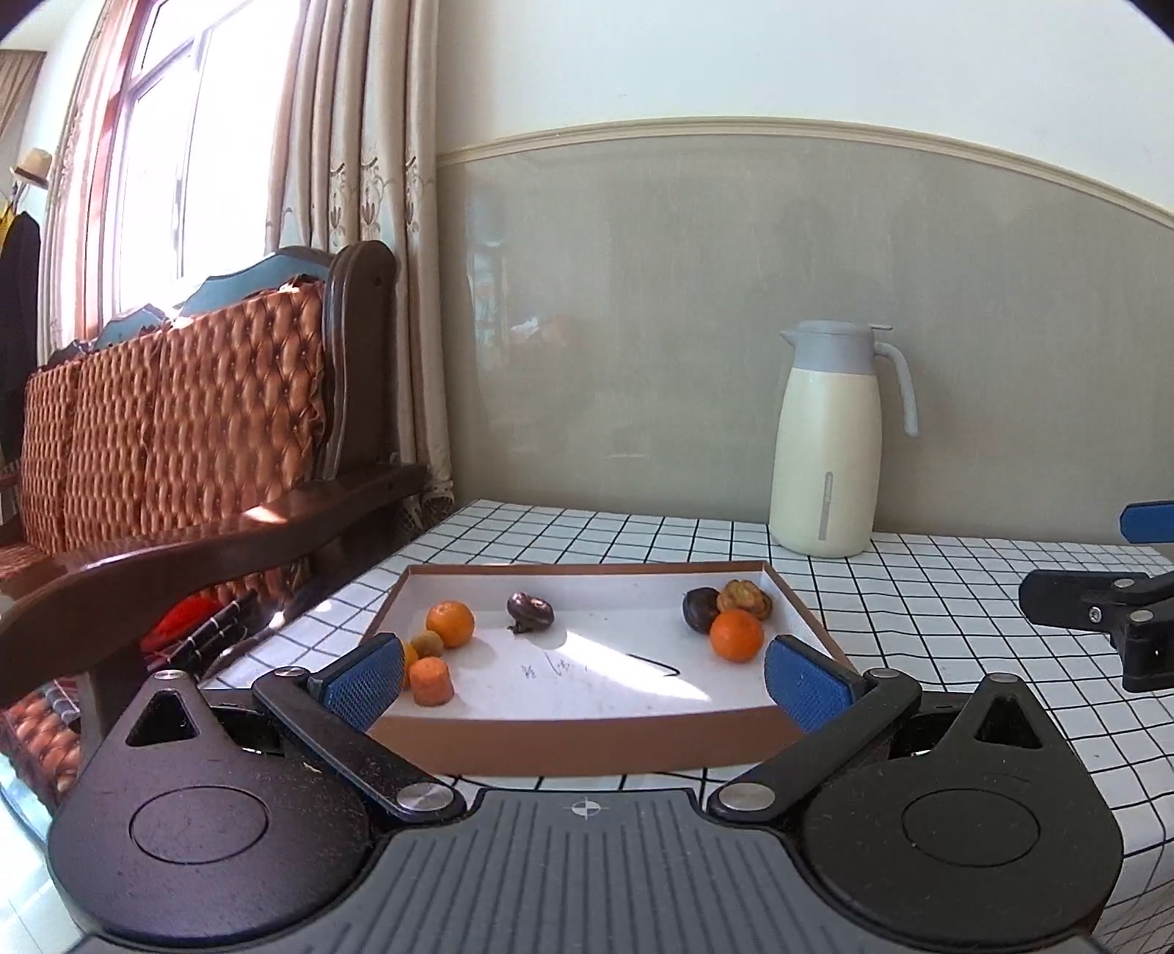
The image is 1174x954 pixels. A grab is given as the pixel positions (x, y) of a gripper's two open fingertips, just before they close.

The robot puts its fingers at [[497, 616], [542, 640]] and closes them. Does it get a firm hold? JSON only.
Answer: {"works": true}

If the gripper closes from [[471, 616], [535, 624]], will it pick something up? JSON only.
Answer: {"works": false, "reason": "finger_hits_object"}

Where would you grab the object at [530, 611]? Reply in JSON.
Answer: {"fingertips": [[500, 627], [561, 621]]}

